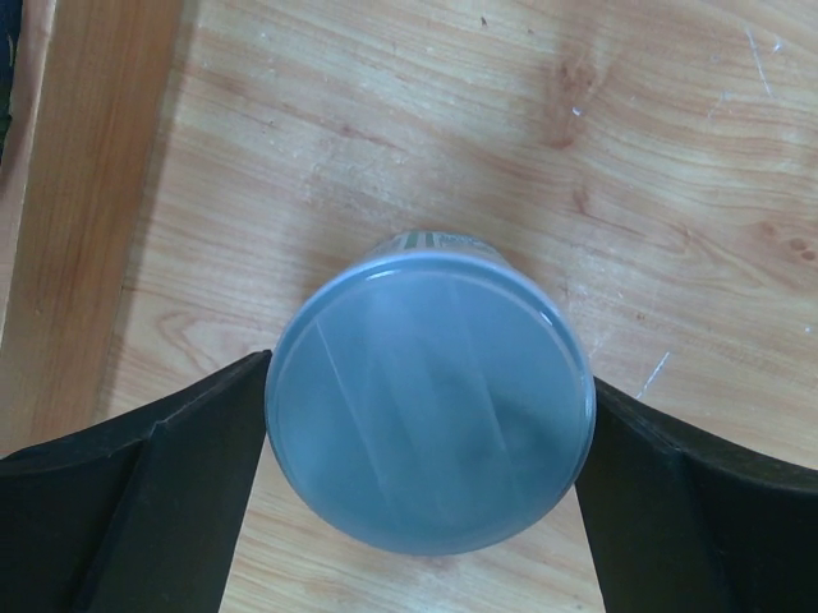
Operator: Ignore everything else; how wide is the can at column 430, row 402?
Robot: Somewhere near 7 centimeters.
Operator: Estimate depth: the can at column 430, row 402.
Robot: It's roughly 10 centimeters from the lens.
